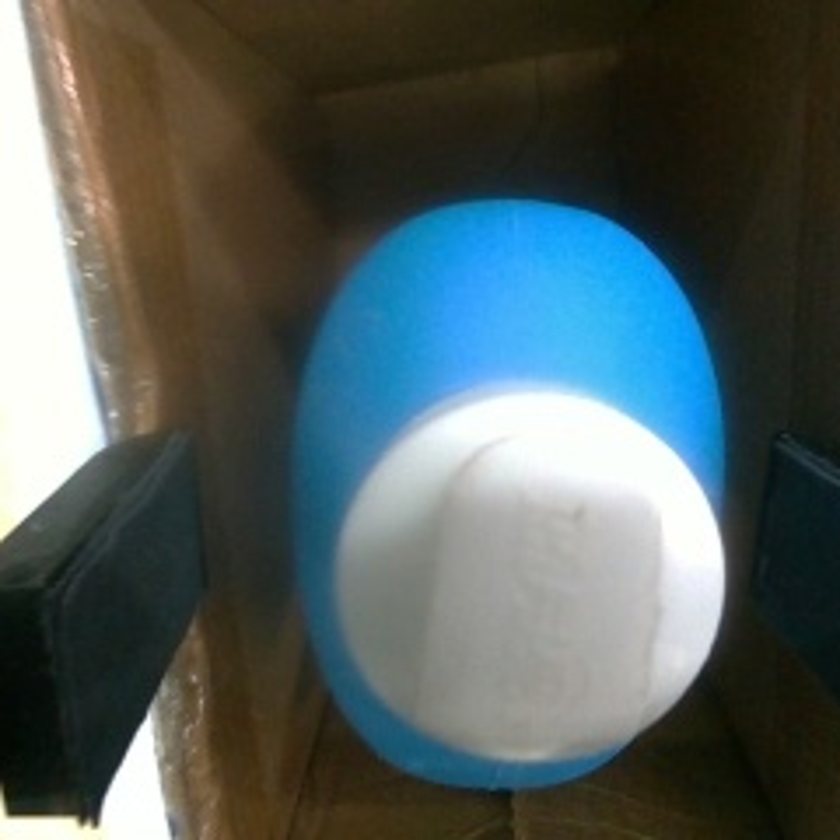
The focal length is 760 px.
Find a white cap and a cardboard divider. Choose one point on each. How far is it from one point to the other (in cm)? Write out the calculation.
White cap: pixel (530, 561), depth ≈ 5.8 cm
Cardboard divider: pixel (264, 127), depth ≈ 16.5 cm
Offset across the image ≈ 8.5 cm
Depth offset = 16.5 - 5.8 = 10.7 cm
Straight-line distance = √(offset across the image² + depth offset²) = √(8.5² + 10.7²) = 13.7 cm
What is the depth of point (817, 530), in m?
0.08
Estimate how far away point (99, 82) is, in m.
0.09
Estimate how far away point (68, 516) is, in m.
0.07
